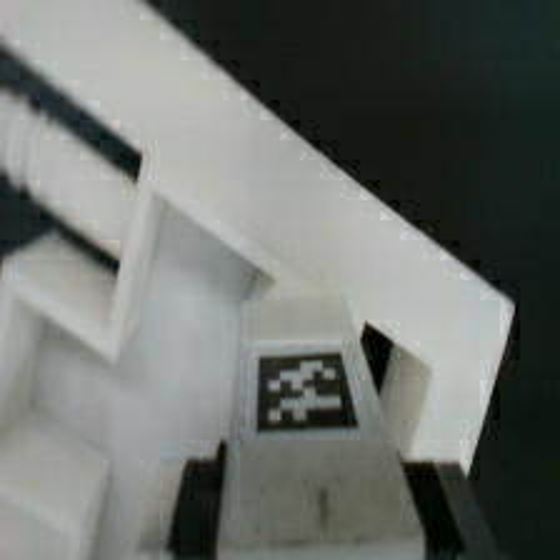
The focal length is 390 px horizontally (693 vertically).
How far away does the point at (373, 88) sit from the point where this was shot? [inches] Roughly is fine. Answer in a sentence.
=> In this image, the depth of the point at (373, 88) is roughly 6 inches.
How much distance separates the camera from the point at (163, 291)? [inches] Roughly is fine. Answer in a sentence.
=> From the lens, the point at (163, 291) is about 6 inches away.
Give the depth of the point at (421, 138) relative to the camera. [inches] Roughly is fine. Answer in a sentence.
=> The estimated depth of the point at (421, 138) from the camera is 6 inches.
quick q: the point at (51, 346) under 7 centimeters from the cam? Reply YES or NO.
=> NO
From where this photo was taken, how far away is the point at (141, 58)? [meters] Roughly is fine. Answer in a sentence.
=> The z-distance from the camera to the point at (141, 58) is 0.11 meters.
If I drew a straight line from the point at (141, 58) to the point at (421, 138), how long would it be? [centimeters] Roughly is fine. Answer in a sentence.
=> The point at (141, 58) and the point at (421, 138) sit about 10 centimeters from each other.
